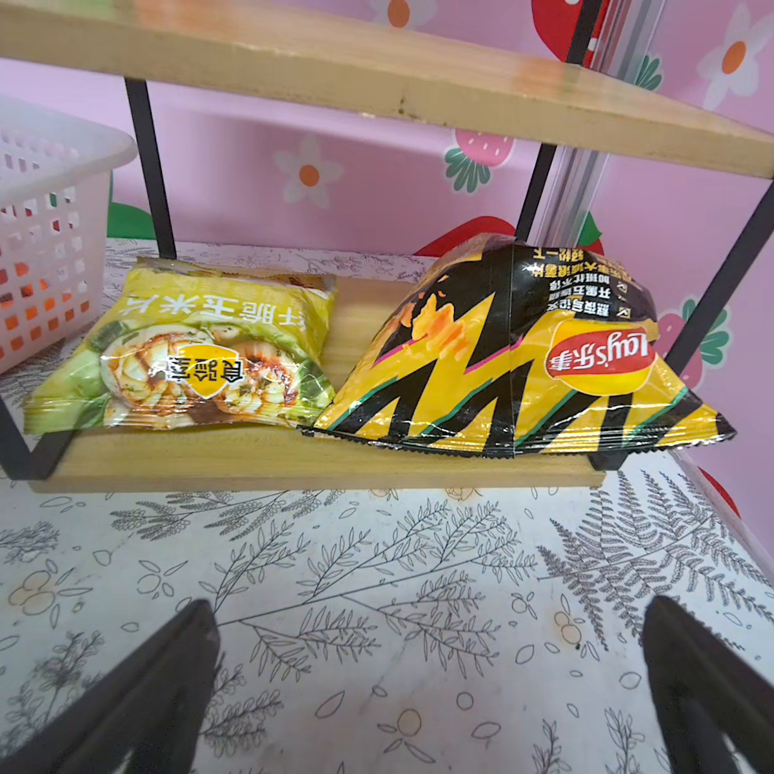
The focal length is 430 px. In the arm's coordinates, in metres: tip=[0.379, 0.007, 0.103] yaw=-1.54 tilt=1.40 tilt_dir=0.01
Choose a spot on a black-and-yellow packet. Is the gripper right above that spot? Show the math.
Black-and-yellow packet: pixel (522, 362)
Going straight down, the gripper lands at: (383, 761)
Error right in the picture ~ 0.047 m
Error up in the picture ~ 0.117 m
Picture right, in the arm's axes = (cos(yaw), sin(yaw)) = (cos(-1.54), sin(-1.54)) = (0.031, -1.000)
Picture up, in the arm's axes = (-sin(yaw), cos(yaw)) = (1.000, 0.031)
Move = error right * picture right + error up * picture up = 0.047 * (0.031, -1.000) + 0.117 * (1.000, 0.031) = (0.118, -0.043) m
New position = tip + move = (0.379, 0.007) + (0.118, -0.043) = (0.497, -0.036) m
Length of the move = sqrt(0.118**2 + (-0.043)**2) = 0.126 m
Lined up (within 0.02 m)? 0.126 >= 0.02, so no
